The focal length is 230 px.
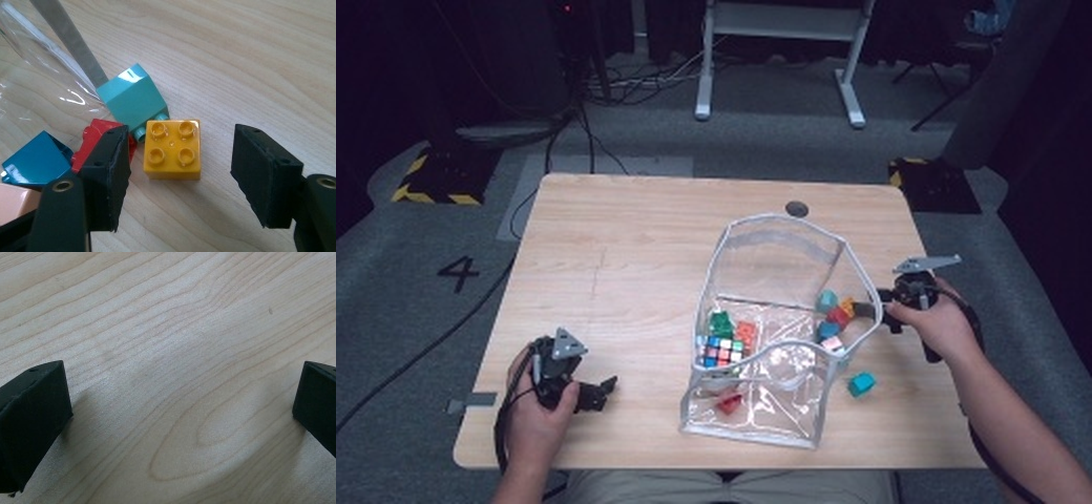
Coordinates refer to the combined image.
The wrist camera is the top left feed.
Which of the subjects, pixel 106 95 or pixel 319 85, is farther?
pixel 319 85

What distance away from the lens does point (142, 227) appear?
12.9cm

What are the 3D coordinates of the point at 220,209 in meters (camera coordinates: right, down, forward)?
(0.029, 0.047, 0.129)

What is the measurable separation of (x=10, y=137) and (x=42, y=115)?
0.028 m

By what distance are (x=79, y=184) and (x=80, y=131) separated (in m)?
0.104

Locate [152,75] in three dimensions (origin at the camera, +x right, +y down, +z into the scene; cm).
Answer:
(-1.2, -3.8, 17.6)

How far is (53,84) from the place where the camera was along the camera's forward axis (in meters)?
0.184

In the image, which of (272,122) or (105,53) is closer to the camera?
(272,122)

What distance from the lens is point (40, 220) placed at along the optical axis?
0.172 ft

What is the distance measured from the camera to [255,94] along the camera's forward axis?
0.159m

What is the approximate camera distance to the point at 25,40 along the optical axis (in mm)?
213

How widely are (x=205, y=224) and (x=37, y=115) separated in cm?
14.3

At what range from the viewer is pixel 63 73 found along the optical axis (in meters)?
0.188

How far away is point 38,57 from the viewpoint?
200 mm

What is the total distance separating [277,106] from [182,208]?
91 millimetres

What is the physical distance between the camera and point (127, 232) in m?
0.129
